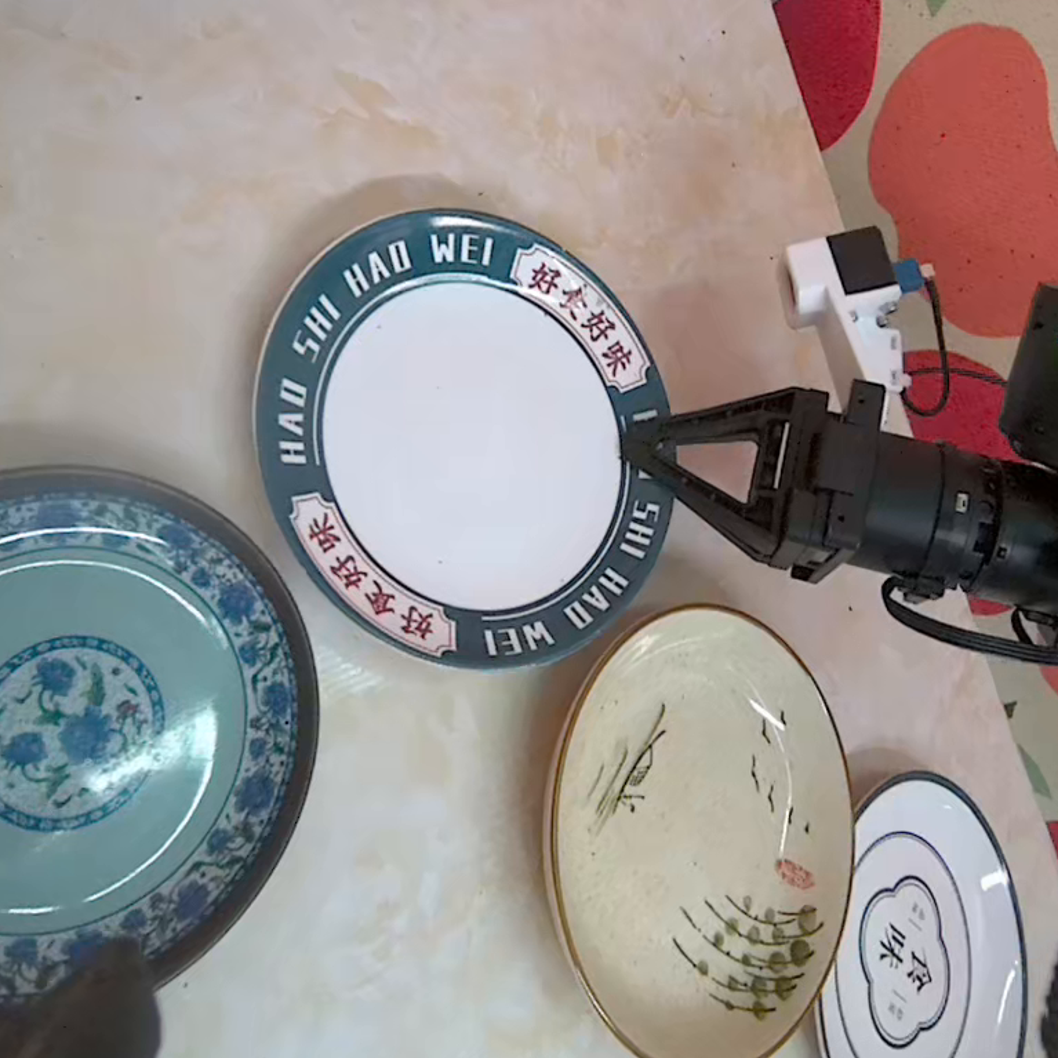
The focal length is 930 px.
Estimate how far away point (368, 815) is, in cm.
34.1
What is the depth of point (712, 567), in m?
0.47
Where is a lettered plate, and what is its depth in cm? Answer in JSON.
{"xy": [455, 367], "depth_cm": 40.0}
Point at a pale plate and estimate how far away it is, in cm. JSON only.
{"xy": [694, 797], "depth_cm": 42.5}
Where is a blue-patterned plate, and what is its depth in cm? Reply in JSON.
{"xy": [24, 712], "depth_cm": 28.0}
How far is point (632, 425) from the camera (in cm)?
41.5
